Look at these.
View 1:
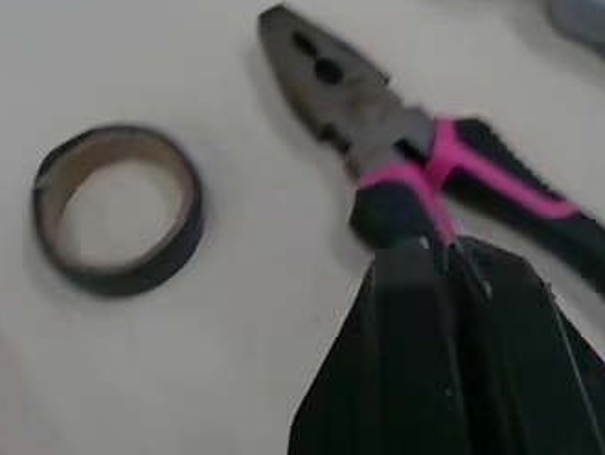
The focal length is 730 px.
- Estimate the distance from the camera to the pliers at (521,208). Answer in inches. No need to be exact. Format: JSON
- {"estimate_in": 7}
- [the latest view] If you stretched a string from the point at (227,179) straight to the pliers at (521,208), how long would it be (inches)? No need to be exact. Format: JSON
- {"estimate_in": 3}
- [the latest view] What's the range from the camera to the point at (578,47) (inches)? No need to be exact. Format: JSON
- {"estimate_in": 9}
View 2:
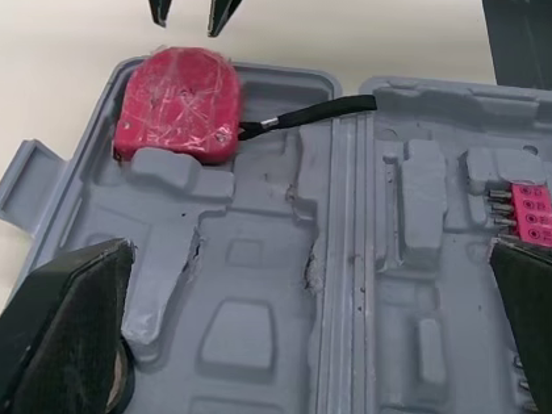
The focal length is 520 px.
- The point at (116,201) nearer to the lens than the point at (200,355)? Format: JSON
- {"estimate": false}
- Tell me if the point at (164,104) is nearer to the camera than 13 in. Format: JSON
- {"estimate": true}
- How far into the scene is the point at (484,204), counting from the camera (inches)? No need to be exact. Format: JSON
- {"estimate_in": 9}
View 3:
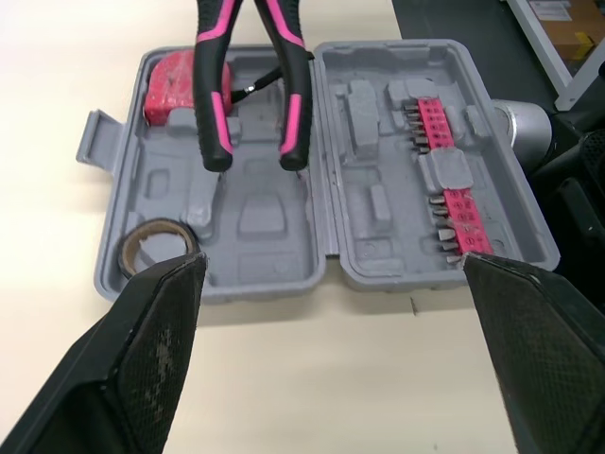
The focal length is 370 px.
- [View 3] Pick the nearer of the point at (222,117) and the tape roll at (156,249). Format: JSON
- {"estimate": "point at (222,117)"}
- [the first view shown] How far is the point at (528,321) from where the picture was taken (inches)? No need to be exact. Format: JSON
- {"estimate_in": 3}
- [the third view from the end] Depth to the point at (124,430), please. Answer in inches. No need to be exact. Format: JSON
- {"estimate_in": 7}
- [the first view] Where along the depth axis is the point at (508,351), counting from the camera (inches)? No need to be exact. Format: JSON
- {"estimate_in": 3}
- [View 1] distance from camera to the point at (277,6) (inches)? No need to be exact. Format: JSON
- {"estimate_in": 8}
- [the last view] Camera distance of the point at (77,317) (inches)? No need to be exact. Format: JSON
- {"estimate_in": 8}
